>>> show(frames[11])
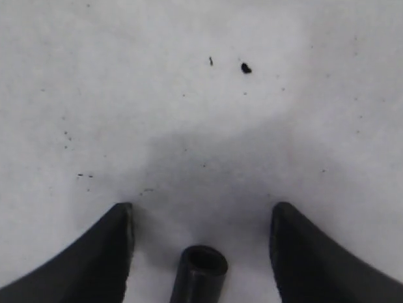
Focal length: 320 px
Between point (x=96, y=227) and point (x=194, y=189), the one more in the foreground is point (x=96, y=227).
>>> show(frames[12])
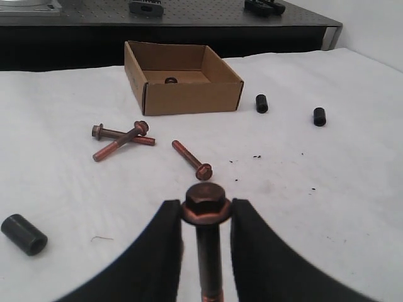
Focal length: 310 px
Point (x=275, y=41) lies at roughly 30.8 inches from the camera.
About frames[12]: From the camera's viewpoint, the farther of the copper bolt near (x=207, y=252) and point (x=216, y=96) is point (x=216, y=96).
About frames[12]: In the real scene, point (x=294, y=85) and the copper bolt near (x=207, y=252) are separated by 21.2 inches, point to point.
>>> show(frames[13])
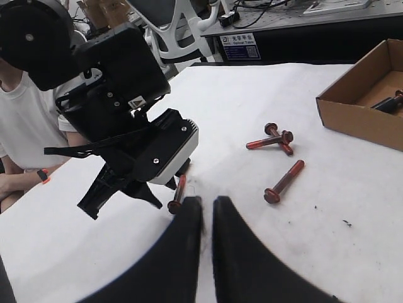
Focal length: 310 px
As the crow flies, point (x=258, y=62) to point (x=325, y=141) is 15.6 inches.
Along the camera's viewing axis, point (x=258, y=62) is 29.8 inches out.
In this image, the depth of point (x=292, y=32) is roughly 25.2 inches.
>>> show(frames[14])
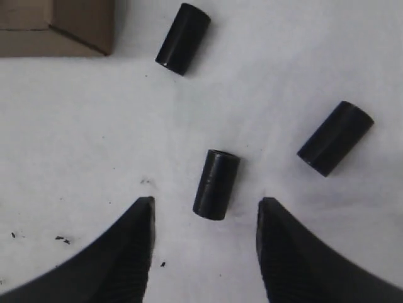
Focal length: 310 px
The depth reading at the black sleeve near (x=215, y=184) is 6.4 inches.
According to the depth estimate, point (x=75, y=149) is 7.8 inches from the camera.
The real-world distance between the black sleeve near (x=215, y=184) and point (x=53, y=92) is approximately 4.9 inches.
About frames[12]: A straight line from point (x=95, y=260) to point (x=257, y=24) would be 25.2 inches long.
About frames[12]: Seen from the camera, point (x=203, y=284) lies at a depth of 4.8 inches.
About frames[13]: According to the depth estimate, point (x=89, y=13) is 101.0 inches from the camera.
